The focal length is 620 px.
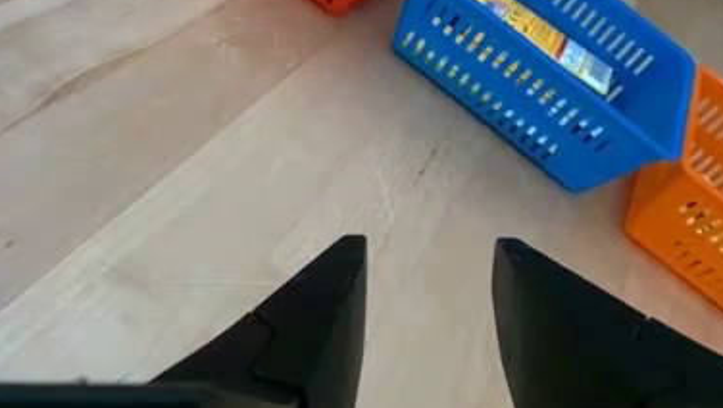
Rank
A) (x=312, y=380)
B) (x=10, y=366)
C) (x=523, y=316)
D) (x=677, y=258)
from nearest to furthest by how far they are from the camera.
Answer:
(x=312, y=380)
(x=523, y=316)
(x=10, y=366)
(x=677, y=258)

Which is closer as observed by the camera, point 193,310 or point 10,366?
point 10,366

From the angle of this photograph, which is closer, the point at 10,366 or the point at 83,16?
the point at 10,366

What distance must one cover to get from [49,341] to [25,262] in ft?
0.09

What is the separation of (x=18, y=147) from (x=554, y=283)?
7.46 inches

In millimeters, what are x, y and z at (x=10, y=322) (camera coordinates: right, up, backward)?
(-100, -33, -180)

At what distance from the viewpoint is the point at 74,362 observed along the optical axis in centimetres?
18.2

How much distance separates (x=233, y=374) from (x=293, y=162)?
0.20 meters

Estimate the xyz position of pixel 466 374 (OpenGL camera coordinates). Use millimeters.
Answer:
(40, -64, -240)

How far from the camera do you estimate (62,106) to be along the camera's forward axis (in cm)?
22.4

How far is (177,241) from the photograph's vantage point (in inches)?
8.52

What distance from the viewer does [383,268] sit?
0.25m

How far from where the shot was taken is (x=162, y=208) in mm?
220

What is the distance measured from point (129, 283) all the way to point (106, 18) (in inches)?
4.74

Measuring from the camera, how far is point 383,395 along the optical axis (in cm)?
22.0

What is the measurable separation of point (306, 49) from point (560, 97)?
123 millimetres

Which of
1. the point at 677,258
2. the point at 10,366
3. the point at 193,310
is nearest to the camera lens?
the point at 10,366

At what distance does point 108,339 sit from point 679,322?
26.4 centimetres

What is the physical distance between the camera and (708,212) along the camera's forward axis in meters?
0.29

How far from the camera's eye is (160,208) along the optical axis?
220mm

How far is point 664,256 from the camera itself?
321mm

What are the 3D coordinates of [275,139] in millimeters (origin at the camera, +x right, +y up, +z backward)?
(-36, 27, -260)

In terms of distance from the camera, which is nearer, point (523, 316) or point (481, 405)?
point (523, 316)
